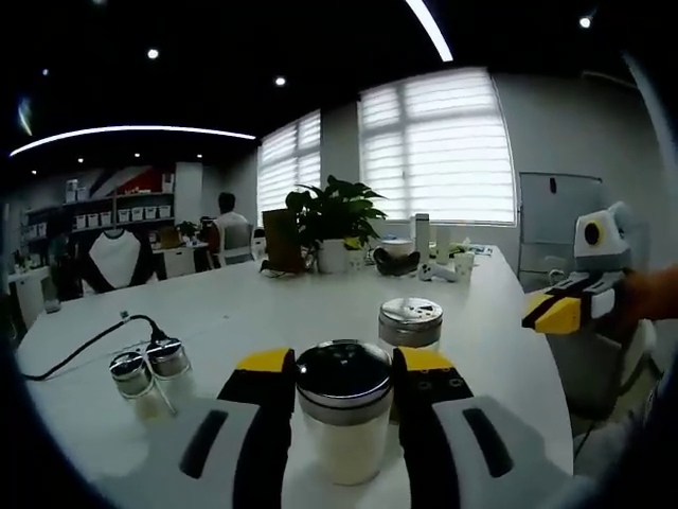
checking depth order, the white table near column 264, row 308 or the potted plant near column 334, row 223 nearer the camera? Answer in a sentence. Checking the white table near column 264, row 308 against the potted plant near column 334, row 223, the one with less depth is the white table.
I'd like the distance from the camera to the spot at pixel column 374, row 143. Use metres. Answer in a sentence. Relative to the camera, the spot at pixel column 374, row 143 sits at a depth of 2.43 m.
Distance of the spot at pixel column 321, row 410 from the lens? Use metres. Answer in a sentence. Looking through the camera, the spot at pixel column 321, row 410 is about 0.08 m away.
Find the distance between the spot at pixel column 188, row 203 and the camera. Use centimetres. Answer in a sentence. The spot at pixel column 188, row 203 sits 387 cm from the camera.
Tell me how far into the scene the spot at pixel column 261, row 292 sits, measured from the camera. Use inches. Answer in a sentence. The spot at pixel column 261, row 292 is at a depth of 24 in.
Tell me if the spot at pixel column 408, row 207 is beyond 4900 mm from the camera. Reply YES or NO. NO.
